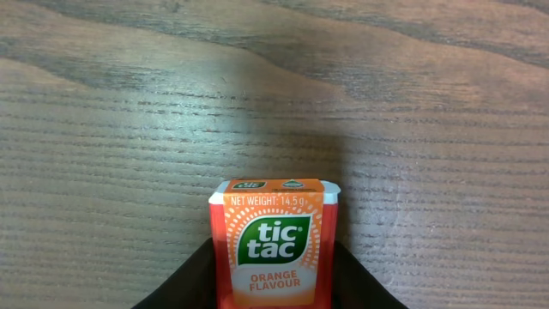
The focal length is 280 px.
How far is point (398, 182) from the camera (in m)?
0.095
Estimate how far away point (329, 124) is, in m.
0.091
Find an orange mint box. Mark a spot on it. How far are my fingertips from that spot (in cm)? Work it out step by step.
Where the fingertips would meet: pixel (269, 258), depth ≈ 9.6 cm
Orange mint box: pixel (273, 215), depth ≈ 7.7 cm
Ahead = object depth − fingertip depth = 7.7 − 9.6 = -1.9 cm
Right of the fingertips ≈ 0.1 cm
Down from the fingertips ≈ -1.9 cm
Total distance = √(ahead² + right² + down²) = √((-1.9)² + 0.1² + (-1.9)²) = 2.7 cm
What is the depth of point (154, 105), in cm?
8.9
